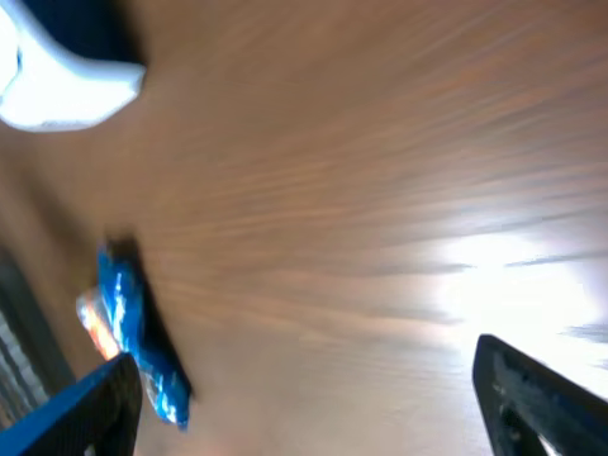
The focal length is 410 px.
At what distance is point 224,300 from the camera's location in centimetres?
31.1

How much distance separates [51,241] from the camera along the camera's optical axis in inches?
18.64

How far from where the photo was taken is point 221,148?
25.1 centimetres

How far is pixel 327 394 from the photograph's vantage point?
0.283 meters

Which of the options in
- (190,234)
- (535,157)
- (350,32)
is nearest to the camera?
(535,157)

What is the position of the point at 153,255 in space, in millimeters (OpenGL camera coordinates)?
(-128, -23, -347)

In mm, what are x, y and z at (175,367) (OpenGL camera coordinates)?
(-129, -140, -407)

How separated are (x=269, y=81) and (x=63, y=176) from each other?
0.279 metres

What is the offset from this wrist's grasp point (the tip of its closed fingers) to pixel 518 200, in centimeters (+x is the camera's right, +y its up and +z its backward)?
(8.8, 4.5, -7.1)

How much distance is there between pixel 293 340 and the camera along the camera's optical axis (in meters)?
0.282

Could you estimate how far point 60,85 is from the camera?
0.235 metres

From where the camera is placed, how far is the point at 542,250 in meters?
0.167

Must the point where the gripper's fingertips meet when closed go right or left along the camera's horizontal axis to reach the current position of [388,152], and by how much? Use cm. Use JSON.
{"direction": "right", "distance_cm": 4.1}

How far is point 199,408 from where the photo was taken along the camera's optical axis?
413mm

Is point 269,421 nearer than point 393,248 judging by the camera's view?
No

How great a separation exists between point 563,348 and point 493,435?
0.443 feet

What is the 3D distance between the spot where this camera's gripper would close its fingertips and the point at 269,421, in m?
0.280

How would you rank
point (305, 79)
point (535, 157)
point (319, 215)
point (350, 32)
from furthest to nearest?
point (319, 215) > point (305, 79) > point (350, 32) > point (535, 157)

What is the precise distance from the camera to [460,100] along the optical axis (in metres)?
0.164

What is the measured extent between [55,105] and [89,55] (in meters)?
0.039

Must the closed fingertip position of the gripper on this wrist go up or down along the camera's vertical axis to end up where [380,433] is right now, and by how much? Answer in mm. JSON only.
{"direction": "down", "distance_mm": 99}

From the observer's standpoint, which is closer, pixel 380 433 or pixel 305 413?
pixel 380 433

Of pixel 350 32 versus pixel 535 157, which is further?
pixel 350 32

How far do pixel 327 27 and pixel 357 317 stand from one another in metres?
0.154

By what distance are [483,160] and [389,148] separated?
41 millimetres

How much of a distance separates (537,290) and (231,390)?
0.273m

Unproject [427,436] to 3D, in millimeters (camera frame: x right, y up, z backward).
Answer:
(73, -124, -244)
